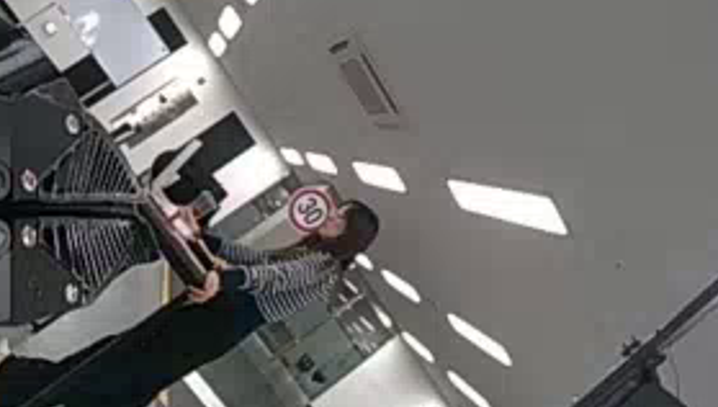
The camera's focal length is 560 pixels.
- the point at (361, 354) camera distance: 7.46 m
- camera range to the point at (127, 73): 6.44 m
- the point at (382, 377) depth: 7.47 m
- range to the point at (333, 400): 7.29 m
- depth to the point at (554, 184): 3.22 m
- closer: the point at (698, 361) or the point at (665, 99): the point at (665, 99)
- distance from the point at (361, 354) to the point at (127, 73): 4.63 m
